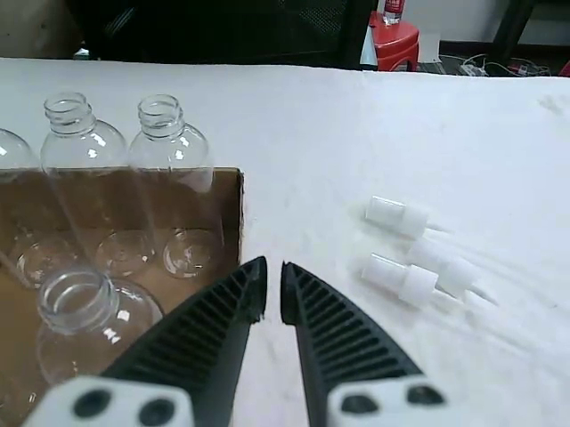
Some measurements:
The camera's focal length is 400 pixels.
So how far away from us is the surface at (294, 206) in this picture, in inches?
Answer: 12.3 inches
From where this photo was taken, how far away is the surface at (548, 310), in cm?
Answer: 25.9 centimeters
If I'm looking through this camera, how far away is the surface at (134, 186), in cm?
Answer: 22.4 centimeters
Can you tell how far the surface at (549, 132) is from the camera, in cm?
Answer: 40.2 centimeters
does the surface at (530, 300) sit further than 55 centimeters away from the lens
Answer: no
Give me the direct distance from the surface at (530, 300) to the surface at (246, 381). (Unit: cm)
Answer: 18.9 centimeters
